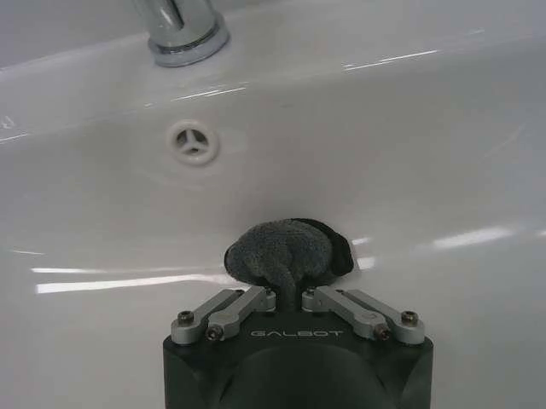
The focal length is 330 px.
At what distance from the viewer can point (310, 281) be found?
0.178 m

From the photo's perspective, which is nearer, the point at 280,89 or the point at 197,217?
the point at 280,89

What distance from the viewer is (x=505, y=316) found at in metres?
0.173

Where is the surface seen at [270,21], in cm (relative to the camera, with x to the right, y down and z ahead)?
(0.1, -10.7, 19.2)

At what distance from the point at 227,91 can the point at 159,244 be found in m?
0.115

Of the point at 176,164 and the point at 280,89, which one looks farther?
the point at 176,164

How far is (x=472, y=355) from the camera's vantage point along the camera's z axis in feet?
0.556

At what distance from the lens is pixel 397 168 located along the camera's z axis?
0.191 meters

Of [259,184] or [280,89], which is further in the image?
[259,184]

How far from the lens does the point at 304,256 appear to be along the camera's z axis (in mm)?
176

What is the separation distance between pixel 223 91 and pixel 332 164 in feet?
0.240

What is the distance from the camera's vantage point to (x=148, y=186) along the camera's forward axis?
211mm

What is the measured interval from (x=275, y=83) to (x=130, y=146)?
9.4cm

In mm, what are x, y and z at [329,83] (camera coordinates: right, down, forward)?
(32, -65, 176)

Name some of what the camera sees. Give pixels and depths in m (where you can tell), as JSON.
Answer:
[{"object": "small dark grey towel", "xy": [286, 251]}, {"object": "tap", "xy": [181, 30], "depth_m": 0.188}]

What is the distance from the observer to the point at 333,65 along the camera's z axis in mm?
177

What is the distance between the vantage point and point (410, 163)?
0.189 metres

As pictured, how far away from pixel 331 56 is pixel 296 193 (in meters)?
0.079
